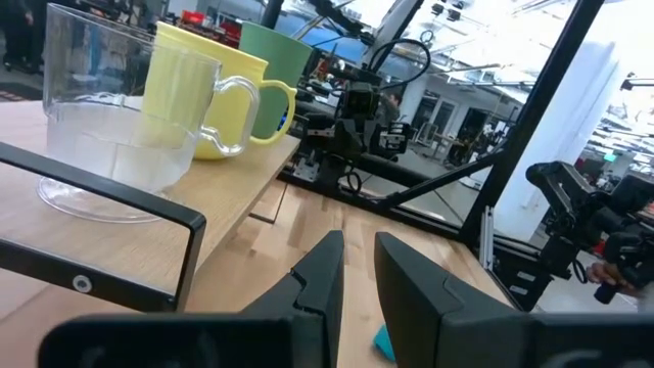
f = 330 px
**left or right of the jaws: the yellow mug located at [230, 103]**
To center on the yellow mug located at [230, 103], the arm must translate left.

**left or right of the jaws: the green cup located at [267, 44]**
To center on the green cup located at [267, 44], the arm must translate left.

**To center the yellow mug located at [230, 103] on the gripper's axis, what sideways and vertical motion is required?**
In gripper coordinates, pointing the fingers straight at the yellow mug located at [230, 103] calls for a shift of 9.0 cm left and 2.8 cm up.

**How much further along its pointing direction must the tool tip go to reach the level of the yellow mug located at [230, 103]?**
In the pointing direction, the distance still to close between the jaws and the yellow mug located at [230, 103] is 17.5 cm.

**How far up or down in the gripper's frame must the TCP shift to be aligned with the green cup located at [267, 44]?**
The up/down move of the end effector in its own frame that lines it up with the green cup located at [267, 44] is 8.2 cm up.

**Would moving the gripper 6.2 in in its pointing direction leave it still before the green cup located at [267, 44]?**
Yep

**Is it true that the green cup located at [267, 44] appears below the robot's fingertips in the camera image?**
Nope.

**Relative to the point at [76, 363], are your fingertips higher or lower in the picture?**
In the picture, the fingertips appear higher than the point at [76, 363].

